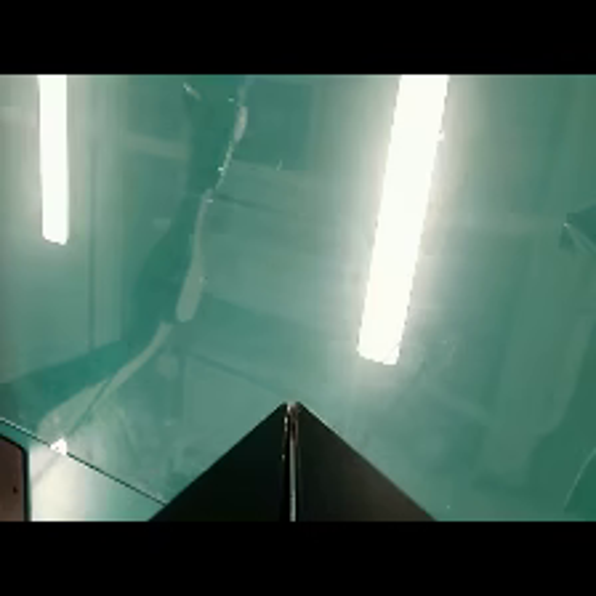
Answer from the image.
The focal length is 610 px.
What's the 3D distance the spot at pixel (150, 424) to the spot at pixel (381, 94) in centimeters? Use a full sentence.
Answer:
As the crow flies, the spot at pixel (150, 424) to the spot at pixel (381, 94) is 31.2 cm.
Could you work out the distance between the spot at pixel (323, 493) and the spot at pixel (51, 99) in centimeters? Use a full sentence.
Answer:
The spot at pixel (323, 493) and the spot at pixel (51, 99) are 43.7 cm apart.
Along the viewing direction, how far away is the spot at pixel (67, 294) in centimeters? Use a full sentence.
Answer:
The scene depth at the spot at pixel (67, 294) is 51.3 cm.
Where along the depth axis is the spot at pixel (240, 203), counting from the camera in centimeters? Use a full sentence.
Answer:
The z-distance from the camera to the spot at pixel (240, 203) is 40.2 cm.
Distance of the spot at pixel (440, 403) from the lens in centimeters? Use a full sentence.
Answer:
The spot at pixel (440, 403) is at a depth of 37.1 cm.
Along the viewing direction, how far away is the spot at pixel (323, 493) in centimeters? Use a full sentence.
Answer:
By my estimate, the spot at pixel (323, 493) is 11.3 cm from the camera.
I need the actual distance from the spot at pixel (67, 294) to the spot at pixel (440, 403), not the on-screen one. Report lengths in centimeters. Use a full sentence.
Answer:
Measured in 3D, the distance from the spot at pixel (67, 294) to the spot at pixel (440, 403) is 31.5 cm.
